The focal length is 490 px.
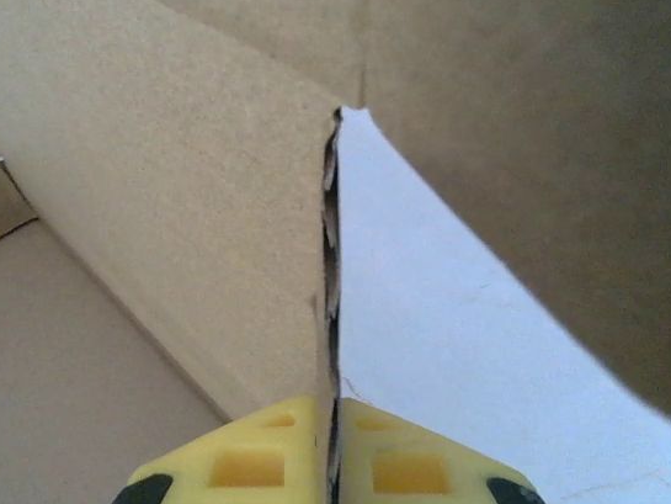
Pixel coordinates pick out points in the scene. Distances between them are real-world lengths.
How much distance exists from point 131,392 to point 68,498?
0.180 feet

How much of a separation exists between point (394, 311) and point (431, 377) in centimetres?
4.5

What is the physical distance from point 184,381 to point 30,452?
0.264 ft

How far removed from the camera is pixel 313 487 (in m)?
0.06

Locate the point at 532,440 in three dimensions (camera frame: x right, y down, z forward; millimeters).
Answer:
(99, 95, 245)

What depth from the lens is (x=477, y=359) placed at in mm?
272

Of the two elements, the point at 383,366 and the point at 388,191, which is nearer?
the point at 383,366

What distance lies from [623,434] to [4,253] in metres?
0.38

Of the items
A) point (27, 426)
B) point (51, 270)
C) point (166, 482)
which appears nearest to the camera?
point (166, 482)

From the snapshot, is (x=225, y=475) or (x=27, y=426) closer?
(x=225, y=475)

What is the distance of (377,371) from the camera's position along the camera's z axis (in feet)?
0.88

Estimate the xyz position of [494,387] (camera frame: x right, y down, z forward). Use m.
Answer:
(0.085, 0.073, 0.262)

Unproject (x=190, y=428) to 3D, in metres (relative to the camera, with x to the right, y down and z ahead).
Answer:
(-0.074, 0.090, 0.244)

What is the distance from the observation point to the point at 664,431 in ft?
0.82

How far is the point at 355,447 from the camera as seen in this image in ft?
0.23

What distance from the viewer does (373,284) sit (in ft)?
0.99

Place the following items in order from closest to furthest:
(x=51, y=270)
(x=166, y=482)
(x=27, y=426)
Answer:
(x=166, y=482) < (x=27, y=426) < (x=51, y=270)

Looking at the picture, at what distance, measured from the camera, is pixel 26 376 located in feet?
0.85

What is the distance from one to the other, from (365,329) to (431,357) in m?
0.04

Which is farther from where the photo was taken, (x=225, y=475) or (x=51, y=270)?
(x=51, y=270)

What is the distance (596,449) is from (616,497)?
0.02m

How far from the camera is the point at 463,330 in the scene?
0.926 ft

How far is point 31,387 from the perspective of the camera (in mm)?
257
